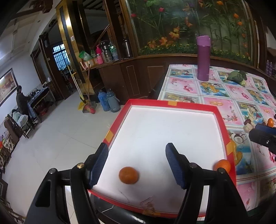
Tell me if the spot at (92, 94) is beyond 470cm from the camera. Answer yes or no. No.
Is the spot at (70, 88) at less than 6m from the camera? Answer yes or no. Yes.
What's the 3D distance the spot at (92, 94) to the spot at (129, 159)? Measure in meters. About 2.062m.
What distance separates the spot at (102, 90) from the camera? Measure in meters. About 1.773m.
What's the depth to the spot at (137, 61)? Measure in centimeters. About 134.5cm.
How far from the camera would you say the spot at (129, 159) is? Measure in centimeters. About 19.7cm.
